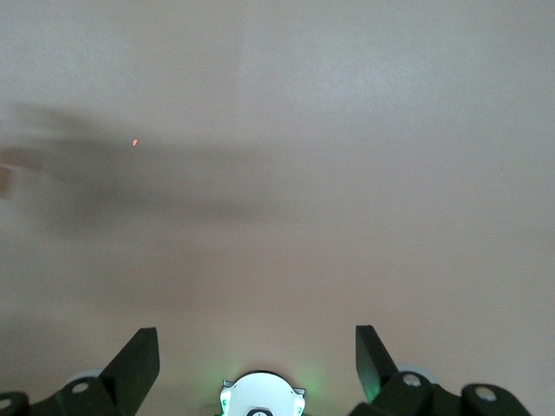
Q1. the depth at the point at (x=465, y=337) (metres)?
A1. It's roughly 0.70 m from the lens.

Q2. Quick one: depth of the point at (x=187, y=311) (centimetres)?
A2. That's 71 cm.

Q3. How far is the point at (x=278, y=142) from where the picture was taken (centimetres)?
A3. The depth is 59 cm.

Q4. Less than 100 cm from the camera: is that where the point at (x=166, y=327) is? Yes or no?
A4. yes

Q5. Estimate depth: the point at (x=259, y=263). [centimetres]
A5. Close to 67 cm.

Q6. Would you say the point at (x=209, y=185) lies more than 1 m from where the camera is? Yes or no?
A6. no

